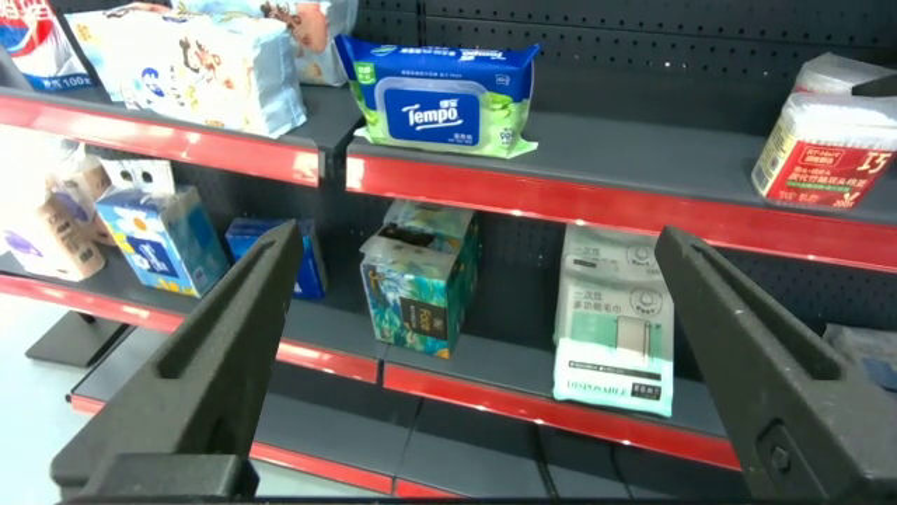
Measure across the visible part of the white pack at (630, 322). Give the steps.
Physical span: about 17.5 cm
Edges: (557, 314), (674, 327)
Span in the image = sqrt((674 - 557)^2 + (327 - 314)^2) = 118 px
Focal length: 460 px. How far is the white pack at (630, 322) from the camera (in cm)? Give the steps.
Depth = focal length * physical span / span in the image = 460 * 17.5 / 118 = 68.2 cm
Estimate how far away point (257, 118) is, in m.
0.474
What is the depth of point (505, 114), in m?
0.438
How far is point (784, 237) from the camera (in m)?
0.419
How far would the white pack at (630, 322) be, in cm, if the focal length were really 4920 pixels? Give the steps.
Depth = focal length * physical span / span in the image = 4920 * 17.5 / 118 = 729.7 cm
